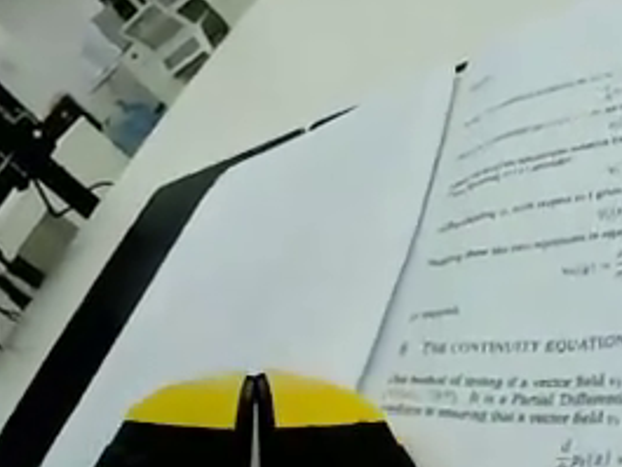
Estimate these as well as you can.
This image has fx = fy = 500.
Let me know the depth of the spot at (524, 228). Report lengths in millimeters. 128 millimeters.
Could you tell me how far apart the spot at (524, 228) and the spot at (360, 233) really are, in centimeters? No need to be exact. 7 centimeters.
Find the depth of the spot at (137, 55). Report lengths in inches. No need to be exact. 126 inches.
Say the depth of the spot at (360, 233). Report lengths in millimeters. 182 millimeters.
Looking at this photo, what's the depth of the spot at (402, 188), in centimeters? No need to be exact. 18 centimeters.
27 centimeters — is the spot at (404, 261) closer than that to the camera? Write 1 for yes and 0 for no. 1
